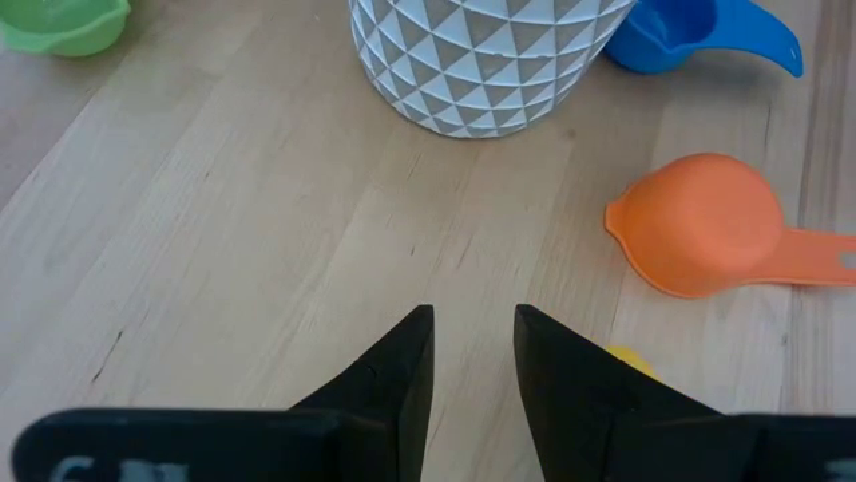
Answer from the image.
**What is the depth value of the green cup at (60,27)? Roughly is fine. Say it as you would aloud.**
twenty centimetres

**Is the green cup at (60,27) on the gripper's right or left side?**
left

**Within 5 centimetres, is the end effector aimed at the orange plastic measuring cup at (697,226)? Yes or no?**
no

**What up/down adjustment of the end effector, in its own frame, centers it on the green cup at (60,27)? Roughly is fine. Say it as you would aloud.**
up eight centimetres

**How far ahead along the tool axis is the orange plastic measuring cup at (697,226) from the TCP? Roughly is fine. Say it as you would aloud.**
nine centimetres

